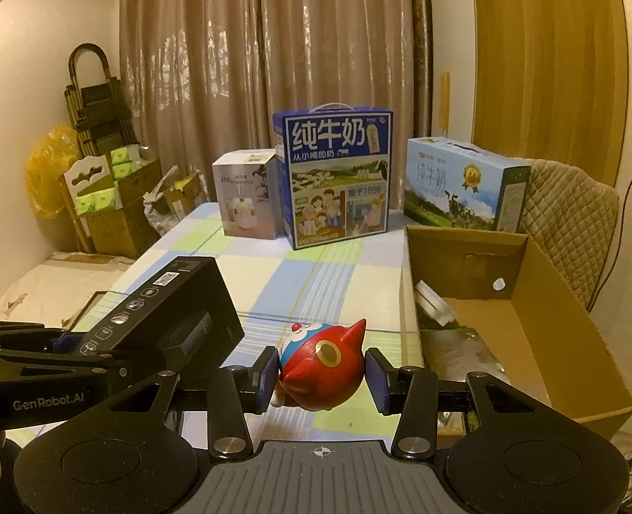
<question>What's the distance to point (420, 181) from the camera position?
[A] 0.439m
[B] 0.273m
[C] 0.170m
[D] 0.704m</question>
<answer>[D]</answer>
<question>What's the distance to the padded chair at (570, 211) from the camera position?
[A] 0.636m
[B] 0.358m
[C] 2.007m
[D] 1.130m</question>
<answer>[A]</answer>
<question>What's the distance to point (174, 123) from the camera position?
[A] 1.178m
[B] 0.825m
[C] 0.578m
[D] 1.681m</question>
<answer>[D]</answer>
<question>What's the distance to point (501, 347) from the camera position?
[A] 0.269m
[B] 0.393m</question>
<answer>[B]</answer>
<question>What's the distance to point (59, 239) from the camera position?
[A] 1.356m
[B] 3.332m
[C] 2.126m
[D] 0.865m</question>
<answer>[A]</answer>
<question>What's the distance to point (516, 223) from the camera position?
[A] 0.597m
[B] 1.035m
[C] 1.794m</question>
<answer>[A]</answer>
